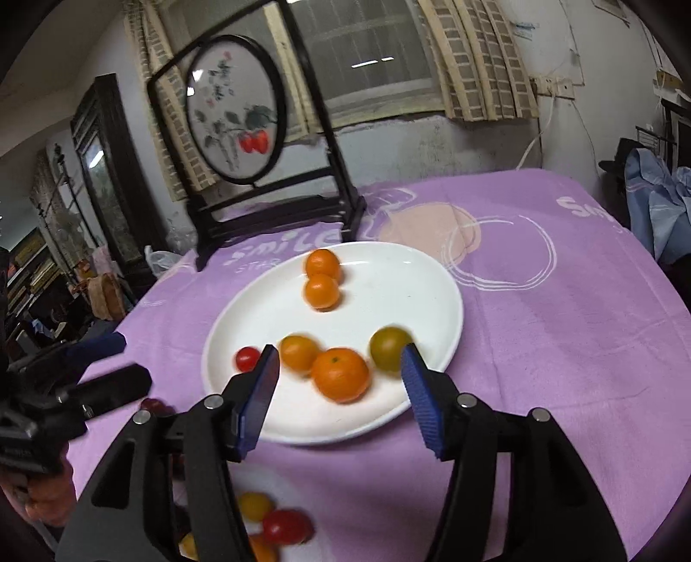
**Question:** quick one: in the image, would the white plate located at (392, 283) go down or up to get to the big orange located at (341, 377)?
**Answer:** down

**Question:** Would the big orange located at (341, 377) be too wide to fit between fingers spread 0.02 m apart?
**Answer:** yep

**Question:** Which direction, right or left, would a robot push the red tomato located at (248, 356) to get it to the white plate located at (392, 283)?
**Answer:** right

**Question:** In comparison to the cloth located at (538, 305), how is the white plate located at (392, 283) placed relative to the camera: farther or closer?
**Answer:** farther

